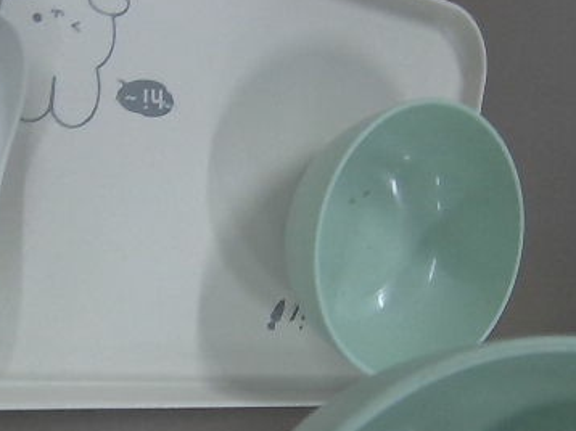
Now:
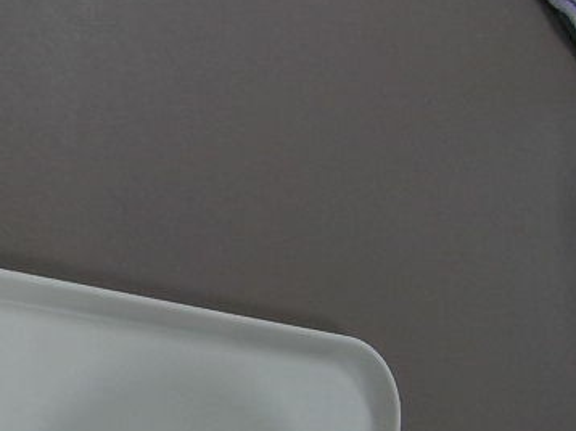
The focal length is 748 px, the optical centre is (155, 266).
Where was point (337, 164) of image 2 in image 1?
out of view
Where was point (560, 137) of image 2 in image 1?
out of view
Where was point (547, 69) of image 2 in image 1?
out of view
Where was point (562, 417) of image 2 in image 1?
out of view
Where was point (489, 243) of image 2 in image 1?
out of view
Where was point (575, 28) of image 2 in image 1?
out of view
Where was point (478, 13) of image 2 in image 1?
out of view
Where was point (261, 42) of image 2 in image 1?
out of view
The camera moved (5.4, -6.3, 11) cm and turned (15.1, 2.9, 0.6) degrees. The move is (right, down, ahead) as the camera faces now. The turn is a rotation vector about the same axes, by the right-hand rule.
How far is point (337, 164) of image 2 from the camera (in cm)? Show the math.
Match in image 1: out of view, so can't triangulate
Depth: about 34.6 cm
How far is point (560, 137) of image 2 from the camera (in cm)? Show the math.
Match in image 1: out of view, so can't triangulate
Depth: about 43.7 cm
